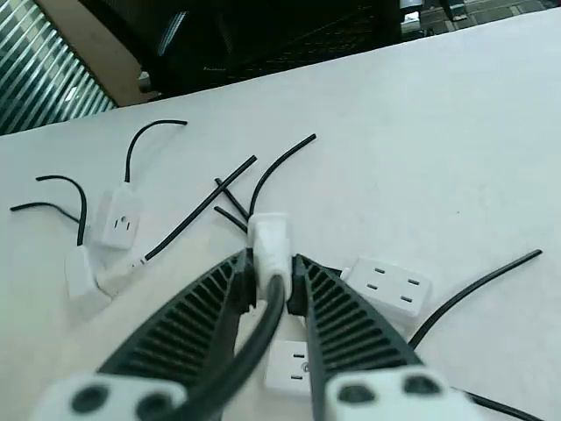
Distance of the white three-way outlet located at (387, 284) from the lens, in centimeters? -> 24.2cm
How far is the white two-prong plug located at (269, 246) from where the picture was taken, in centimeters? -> 13.4cm
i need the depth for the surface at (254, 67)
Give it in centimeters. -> 69.0cm
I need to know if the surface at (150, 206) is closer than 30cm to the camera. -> no
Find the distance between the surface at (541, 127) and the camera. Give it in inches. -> 12.0in
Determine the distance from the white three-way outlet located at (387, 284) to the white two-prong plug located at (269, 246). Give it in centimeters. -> 13.1cm
